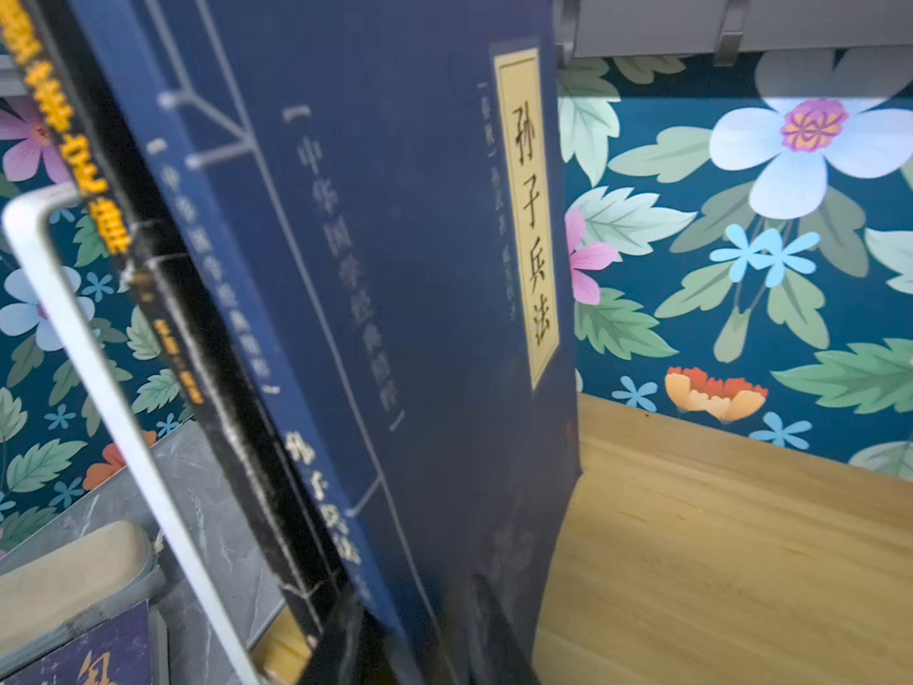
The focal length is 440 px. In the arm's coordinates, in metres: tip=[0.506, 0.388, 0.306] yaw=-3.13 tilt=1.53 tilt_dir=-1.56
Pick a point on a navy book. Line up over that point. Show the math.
Navy book: pixel (338, 109)
Where the gripper would land: below the image
Offset right in the image: about -0.009 m
Offset up in the image: about 0.024 m
Image right, in the arm's axes = (cos(yaw), sin(yaw)) = (cos(-3.13), sin(-3.13)) = (-1.000, -0.012)
Image up, in the arm's axes = (-sin(yaw), cos(yaw)) = (0.012, -1.000)
Move = offset right * image right + offset up * image up = -0.009 * (-1.000, -0.012) + 0.024 * (0.012, -1.000) = (0.009, -0.024) m
Goal = tip + move = (0.506, 0.388) + (0.009, -0.024) = (0.515, 0.364) m
Length of the move = sqrt(0.009^2 + (-0.024)^2) = 0.026 m
Lined up before moving (within 0.02 m)? 0.026 >= 0.02, so no
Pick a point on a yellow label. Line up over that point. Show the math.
Yellow label: pixel (516, 66)
Where the gripper would land: below the image
Offset right in the image: about 0.036 m
Offset up in the image: about 0.096 m
Image right, in the arm's axes = (cos(yaw), sin(yaw)) = (cos(-3.13), sin(-3.13)) = (-1.000, -0.012)
Image up, in the arm's axes = (-sin(yaw), cos(yaw)) = (0.012, -1.000)
Move = offset right * image right + offset up * image up = 0.036 * (-1.000, -0.012) + 0.096 * (0.012, -1.000) = (-0.035, -0.096) m
Goal = tip + move = (0.506, 0.388) + (-0.035, -0.096) = (0.471, 0.292) m
Length of the move = sqrt((-0.035)^2 + (-0.096)^2) = 0.102 m
Lined up before moving (within 0.02 m)? 0.102 >= 0.02, so no
